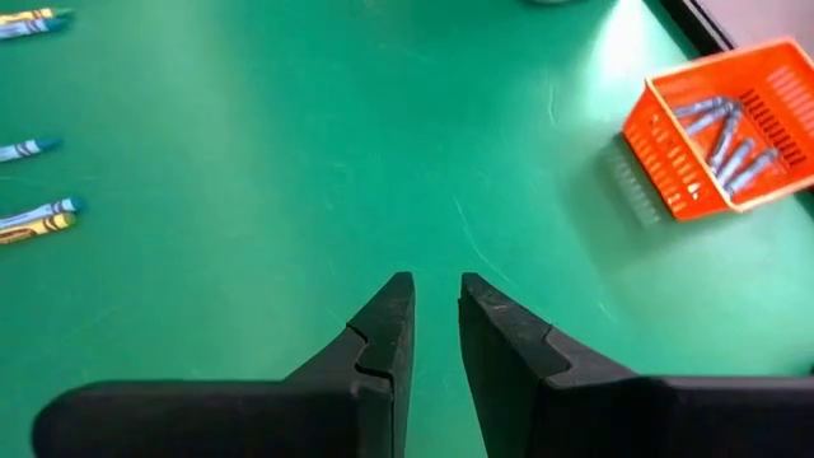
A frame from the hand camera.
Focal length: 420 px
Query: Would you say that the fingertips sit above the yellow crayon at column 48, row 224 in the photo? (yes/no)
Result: No
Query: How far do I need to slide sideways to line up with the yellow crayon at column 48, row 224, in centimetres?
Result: Left: 23.1 cm
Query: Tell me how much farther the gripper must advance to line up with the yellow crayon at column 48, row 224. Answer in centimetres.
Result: 14.3 cm
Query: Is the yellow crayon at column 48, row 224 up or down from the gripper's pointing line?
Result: Down
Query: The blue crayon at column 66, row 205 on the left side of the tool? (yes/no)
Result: Yes
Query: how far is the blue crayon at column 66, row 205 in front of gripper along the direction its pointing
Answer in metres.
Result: 0.152 m
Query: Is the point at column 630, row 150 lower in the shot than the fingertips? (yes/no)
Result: No
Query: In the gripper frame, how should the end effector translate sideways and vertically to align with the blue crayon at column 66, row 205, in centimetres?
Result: Left: 22.4 cm, down: 2.3 cm
